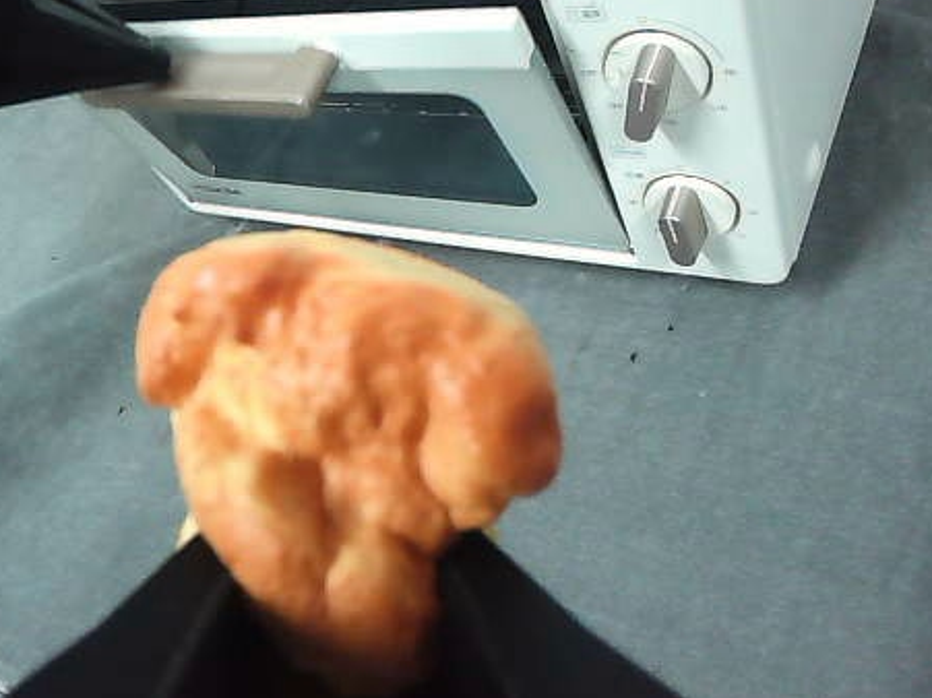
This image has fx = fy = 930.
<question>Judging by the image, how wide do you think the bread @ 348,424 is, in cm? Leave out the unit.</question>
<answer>4.1</answer>
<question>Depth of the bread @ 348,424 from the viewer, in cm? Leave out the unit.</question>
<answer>8.9</answer>
